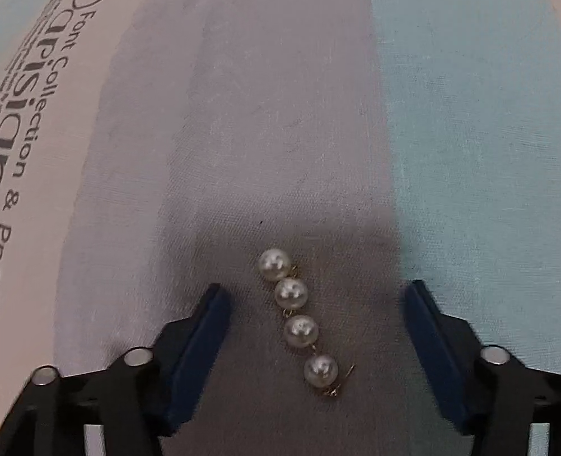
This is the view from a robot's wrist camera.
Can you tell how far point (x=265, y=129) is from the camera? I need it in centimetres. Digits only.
13.9

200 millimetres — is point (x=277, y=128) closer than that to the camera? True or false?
true

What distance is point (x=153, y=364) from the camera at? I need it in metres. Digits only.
0.076

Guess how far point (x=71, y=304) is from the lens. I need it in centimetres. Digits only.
12.7

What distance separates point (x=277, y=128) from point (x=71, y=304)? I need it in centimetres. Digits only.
11.7

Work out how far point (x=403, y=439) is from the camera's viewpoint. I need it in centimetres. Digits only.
10.1

